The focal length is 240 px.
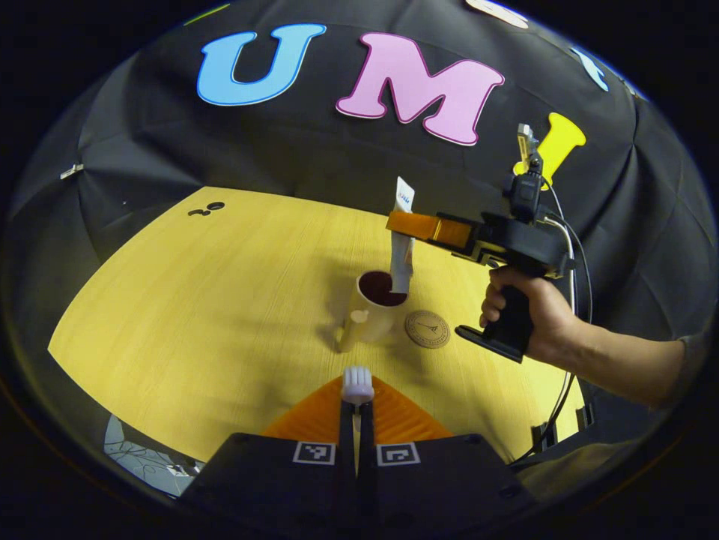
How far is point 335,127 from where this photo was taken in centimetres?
49.5

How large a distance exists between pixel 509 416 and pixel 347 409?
0.369 meters

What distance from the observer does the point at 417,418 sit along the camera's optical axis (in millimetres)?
86

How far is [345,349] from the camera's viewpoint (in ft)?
1.022

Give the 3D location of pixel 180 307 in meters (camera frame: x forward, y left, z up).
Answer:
(0.307, 0.292, -0.066)

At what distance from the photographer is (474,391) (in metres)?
0.306

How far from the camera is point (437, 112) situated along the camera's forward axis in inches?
17.18

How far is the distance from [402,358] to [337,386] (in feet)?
0.799

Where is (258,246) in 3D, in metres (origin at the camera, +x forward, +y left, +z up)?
(0.476, 0.214, 0.058)

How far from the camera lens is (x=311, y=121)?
480 millimetres

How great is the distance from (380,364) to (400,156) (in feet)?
1.763

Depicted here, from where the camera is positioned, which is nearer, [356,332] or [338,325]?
[356,332]

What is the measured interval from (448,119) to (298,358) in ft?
2.107

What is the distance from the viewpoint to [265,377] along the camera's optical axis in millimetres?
266

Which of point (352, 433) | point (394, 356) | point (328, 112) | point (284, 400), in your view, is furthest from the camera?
point (328, 112)

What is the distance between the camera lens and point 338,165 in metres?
0.580

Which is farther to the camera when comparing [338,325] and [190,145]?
[190,145]

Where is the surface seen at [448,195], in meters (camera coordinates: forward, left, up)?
(0.606, -0.246, 0.237)

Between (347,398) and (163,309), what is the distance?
1.199ft

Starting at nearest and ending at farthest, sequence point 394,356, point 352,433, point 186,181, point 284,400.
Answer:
point 352,433 < point 284,400 < point 394,356 < point 186,181

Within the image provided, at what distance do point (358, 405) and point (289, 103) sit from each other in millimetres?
661

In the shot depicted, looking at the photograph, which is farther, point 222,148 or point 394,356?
point 222,148

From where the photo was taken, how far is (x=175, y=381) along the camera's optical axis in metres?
0.215
